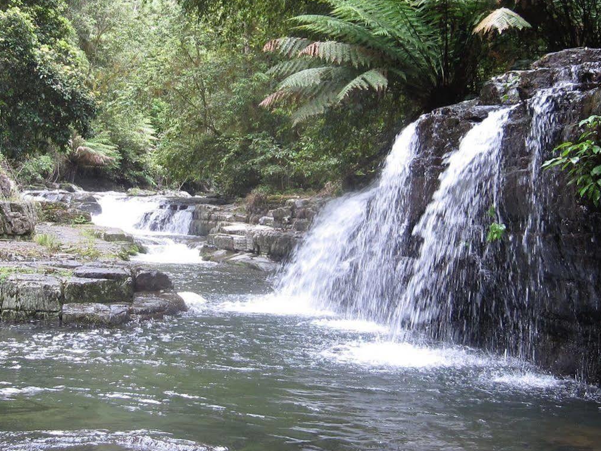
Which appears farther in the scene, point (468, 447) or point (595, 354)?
point (595, 354)

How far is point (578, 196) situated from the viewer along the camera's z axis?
17.8 feet

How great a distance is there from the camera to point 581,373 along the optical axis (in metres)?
5.75

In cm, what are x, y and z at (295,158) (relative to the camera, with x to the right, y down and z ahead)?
(-13, -143, 1540)

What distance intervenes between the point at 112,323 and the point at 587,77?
177 inches

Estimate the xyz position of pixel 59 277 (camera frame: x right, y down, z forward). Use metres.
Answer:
(-2.28, 0.49, 6.78)

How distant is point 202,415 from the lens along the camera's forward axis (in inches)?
164

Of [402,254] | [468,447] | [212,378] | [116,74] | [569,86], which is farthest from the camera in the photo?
[116,74]

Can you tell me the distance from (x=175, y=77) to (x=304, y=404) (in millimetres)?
15569

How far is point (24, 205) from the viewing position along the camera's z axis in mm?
10890

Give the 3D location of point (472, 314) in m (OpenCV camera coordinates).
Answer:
(1.51, 0.78, 6.88)

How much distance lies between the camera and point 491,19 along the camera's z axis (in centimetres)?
801

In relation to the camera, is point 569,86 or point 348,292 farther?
point 348,292

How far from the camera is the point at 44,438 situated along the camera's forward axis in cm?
354

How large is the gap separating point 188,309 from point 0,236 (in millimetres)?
4236

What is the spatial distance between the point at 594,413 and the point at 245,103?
13.1 meters

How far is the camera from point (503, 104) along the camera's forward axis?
718cm

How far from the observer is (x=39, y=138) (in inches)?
774

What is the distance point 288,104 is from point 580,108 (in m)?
6.31

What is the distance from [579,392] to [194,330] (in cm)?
308

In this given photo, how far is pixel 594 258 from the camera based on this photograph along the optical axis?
5528 millimetres

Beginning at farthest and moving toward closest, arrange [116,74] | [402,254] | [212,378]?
[116,74]
[402,254]
[212,378]

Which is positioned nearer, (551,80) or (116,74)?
(551,80)
